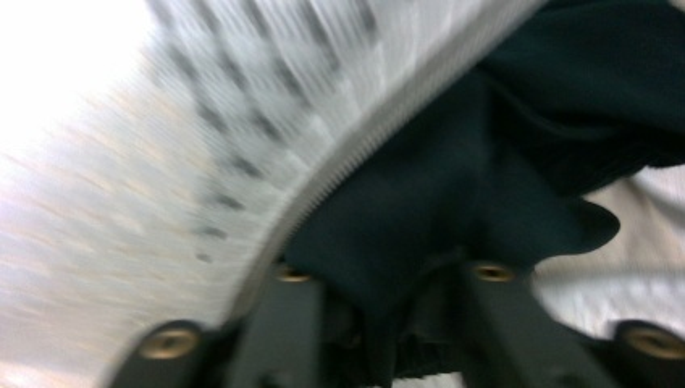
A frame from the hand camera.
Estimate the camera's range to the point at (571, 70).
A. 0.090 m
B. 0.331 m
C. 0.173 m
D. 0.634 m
A
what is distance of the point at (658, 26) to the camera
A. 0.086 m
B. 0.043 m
A
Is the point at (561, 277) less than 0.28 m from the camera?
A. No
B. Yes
B
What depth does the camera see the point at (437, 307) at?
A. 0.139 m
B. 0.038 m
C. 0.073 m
C
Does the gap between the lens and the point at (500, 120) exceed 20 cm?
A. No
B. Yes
A
